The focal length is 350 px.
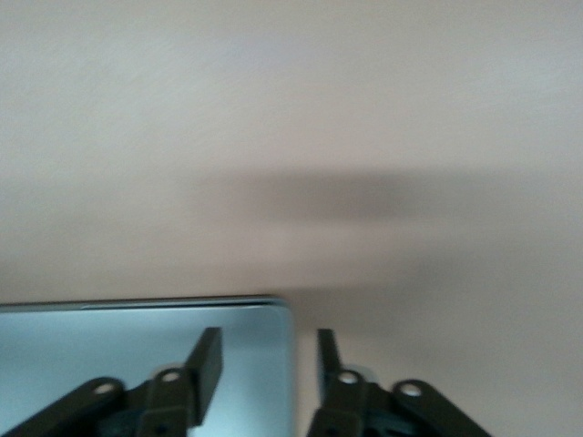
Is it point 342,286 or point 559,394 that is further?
point 559,394

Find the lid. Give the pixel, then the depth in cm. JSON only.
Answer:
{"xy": [119, 350], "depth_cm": 22.2}

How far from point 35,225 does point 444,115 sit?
25.2cm

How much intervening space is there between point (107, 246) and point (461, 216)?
22.1 cm

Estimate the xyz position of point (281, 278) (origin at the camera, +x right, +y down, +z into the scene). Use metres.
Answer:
(-0.008, 0.037, 0.224)

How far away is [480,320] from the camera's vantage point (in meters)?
0.238

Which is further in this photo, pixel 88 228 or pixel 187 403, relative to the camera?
pixel 88 228

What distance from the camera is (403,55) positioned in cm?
19.9

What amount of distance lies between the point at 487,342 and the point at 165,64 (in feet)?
0.893

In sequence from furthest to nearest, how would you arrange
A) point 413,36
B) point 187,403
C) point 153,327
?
1. point 153,327
2. point 413,36
3. point 187,403

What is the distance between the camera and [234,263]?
221mm

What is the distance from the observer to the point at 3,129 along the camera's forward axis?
0.649 feet

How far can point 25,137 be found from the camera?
7.84 inches

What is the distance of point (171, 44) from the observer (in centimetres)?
19.2

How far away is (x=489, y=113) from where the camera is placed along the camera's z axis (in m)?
0.208

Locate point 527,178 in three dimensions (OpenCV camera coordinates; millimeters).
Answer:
(146, -26, 218)

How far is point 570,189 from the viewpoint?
0.724 ft

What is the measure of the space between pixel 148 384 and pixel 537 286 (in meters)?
0.243
